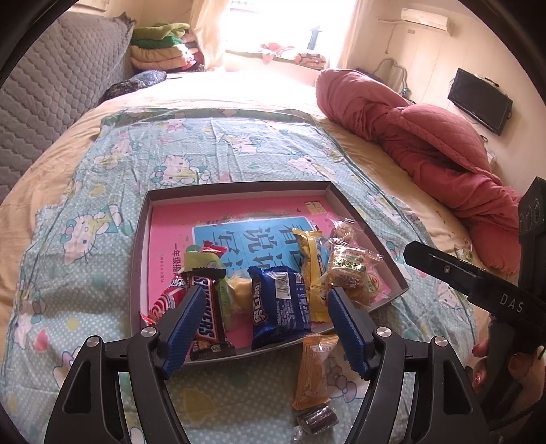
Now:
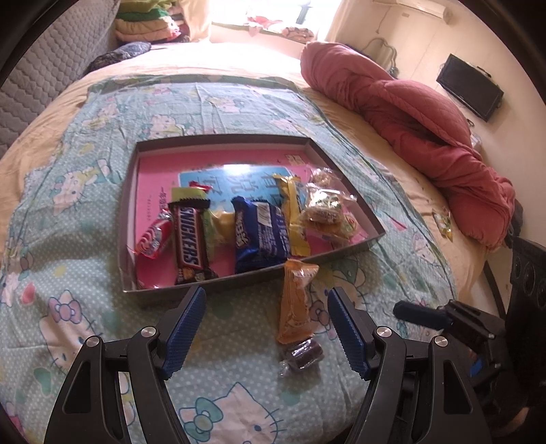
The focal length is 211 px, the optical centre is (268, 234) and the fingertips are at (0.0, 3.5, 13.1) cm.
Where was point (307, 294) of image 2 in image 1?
[325, 365]
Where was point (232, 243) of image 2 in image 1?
[249, 314]
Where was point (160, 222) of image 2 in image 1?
[173, 291]
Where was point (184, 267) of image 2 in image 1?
[200, 339]
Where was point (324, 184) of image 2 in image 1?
[347, 238]
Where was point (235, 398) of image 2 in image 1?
out of view
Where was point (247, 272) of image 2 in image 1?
[265, 347]
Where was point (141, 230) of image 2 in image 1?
[154, 293]
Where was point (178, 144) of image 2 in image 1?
[193, 194]
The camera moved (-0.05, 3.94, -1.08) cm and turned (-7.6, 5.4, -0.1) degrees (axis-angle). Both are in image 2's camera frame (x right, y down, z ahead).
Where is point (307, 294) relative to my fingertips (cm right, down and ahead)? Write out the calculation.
Same point in image 1: (325, 365)
Lens distortion: too large to triangulate
Estimated depth ~ 20.8 cm
Right of the camera ~ 3.9 cm
Down from the camera ~ 6.1 cm
Offset = (right, down, depth) - fingertips = (3.9, 6.1, 20.8) - (0.0, 3.5, 13.1) = (3.9, 2.6, 7.7) cm
Between the fingers? no
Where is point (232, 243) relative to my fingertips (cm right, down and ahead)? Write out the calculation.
Same point in image 1: (249, 314)
Lens distortion: too large to triangulate
Estimated depth ~ 19.9 cm
Right of the camera = (x - centre x) * depth / focal length = (232 - 268) * 19.9 / 211 = -3.4 cm
Down from the camera = (y - centre y) * depth / focal length = (243 - 234) * 19.9 / 211 = 0.8 cm
Offset = (right, down, depth) - fingertips = (-3.4, 0.8, 19.9) - (0.0, 3.5, 13.1) = (-3.4, -2.7, 6.8) cm
Between the fingers? no
